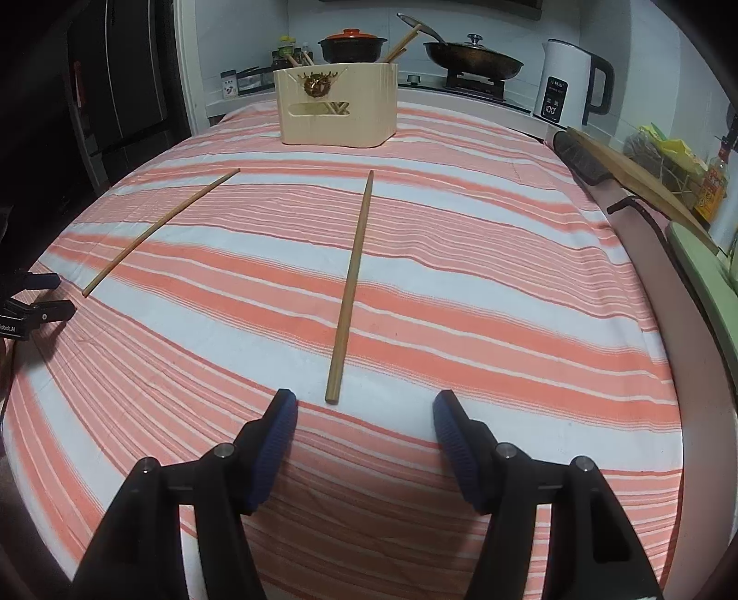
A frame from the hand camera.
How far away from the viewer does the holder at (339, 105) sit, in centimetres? Around 29.2 centimetres.
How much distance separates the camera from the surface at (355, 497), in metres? Approximately 0.096 metres.
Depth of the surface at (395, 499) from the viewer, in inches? The camera is 3.8 inches from the surface at (395, 499).
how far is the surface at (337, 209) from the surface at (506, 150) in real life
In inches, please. Best guess: 13.4 inches.
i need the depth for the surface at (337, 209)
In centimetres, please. About 22.4 centimetres.
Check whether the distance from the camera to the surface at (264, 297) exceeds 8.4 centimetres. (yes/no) yes
